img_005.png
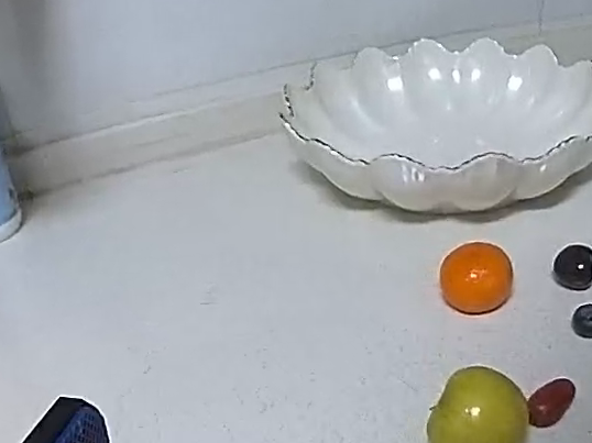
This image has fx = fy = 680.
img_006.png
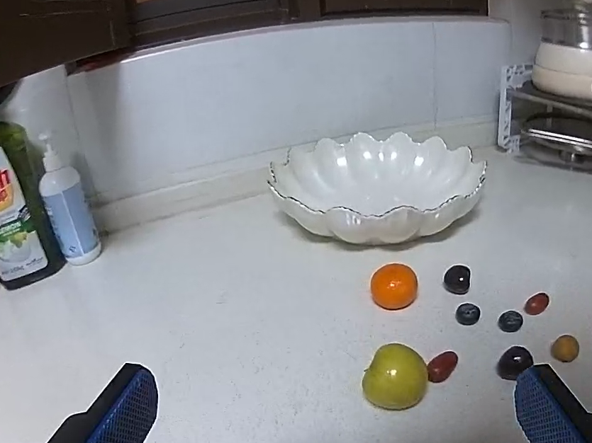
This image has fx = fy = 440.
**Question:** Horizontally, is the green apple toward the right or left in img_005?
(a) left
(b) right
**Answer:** (b) right

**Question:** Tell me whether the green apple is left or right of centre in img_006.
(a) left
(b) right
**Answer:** (b) right

